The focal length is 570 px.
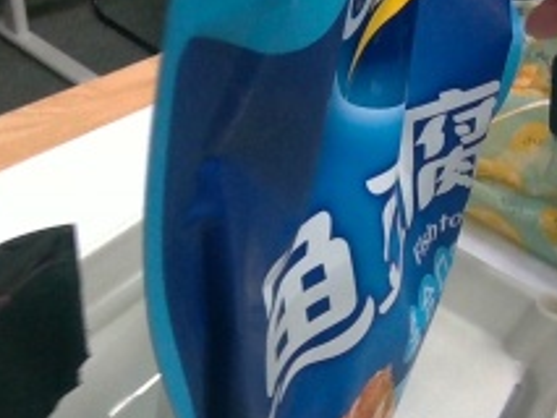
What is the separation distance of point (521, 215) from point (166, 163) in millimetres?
320

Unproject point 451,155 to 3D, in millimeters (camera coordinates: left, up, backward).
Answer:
(-49, 15, -163)

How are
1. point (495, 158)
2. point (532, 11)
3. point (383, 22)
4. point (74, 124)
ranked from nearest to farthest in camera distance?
point (383, 22) < point (532, 11) < point (495, 158) < point (74, 124)

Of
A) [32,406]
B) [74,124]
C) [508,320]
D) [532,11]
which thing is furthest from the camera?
[74,124]

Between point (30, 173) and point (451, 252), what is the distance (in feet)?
0.872

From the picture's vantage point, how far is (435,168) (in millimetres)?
162

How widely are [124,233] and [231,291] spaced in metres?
0.196

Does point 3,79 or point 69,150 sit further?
point 3,79

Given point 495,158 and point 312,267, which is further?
point 495,158

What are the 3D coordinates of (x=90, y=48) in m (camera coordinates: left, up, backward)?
(0.588, 0.500, -1.792)

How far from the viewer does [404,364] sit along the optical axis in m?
0.162

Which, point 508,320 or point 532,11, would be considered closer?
point 532,11

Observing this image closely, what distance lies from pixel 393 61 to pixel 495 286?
205 millimetres

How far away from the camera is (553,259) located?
343mm

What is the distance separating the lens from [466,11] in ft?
0.462

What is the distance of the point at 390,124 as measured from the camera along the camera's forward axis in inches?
4.52

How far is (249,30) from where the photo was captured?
70mm

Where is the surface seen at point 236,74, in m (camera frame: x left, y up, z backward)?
(0.005, 0.017, -0.071)

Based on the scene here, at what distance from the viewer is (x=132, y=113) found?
41.5 centimetres

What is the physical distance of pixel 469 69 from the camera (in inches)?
5.89

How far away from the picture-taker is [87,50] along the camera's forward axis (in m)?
1.771

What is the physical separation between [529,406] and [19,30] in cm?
181.4

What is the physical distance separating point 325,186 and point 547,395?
20.1 cm
